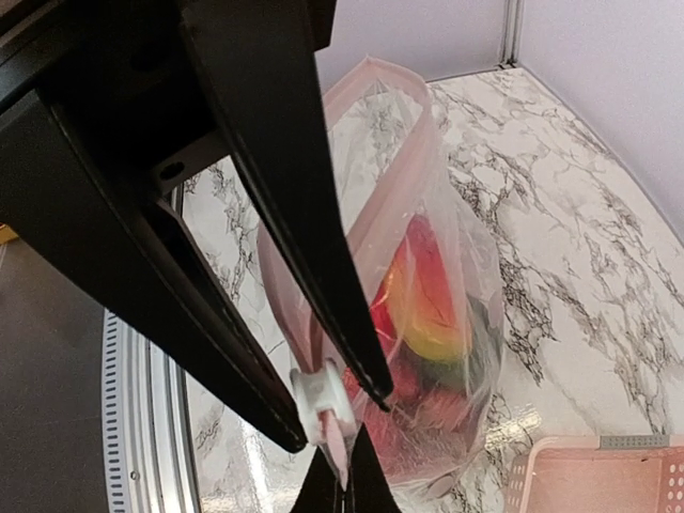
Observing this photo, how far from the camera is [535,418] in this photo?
1.029ft

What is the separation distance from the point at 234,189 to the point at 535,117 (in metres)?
0.53

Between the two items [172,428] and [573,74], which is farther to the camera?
[573,74]

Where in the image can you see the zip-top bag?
(454, 257)

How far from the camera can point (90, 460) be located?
355mm

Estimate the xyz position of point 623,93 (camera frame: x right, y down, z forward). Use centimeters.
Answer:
(47.0, -25.9, 42.8)

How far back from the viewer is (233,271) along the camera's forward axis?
1.564 feet

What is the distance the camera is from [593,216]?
42.5 centimetres

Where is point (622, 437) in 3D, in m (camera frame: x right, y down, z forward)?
(0.244, 0.155, 0.217)

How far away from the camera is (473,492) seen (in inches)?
11.34

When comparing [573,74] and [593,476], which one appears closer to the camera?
[593,476]

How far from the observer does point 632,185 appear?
17.29 inches

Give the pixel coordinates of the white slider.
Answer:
(319, 398)

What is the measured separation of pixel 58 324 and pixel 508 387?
25.56 inches

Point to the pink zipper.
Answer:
(415, 118)

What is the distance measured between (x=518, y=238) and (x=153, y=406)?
0.50m

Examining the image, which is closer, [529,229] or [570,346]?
[570,346]

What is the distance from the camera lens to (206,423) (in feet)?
1.21

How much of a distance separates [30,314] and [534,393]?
0.78 m

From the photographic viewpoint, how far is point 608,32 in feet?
1.32
